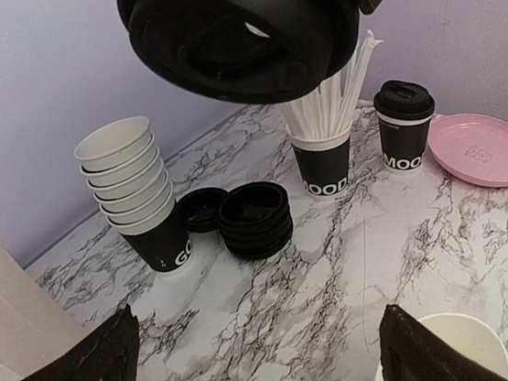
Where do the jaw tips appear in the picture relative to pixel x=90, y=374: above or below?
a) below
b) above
b
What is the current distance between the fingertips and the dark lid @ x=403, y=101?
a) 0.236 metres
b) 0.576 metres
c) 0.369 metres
c
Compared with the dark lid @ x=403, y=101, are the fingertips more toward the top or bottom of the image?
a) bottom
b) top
a
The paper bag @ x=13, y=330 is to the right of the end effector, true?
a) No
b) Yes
a
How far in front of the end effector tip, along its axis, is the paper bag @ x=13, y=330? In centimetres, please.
0.8 centimetres
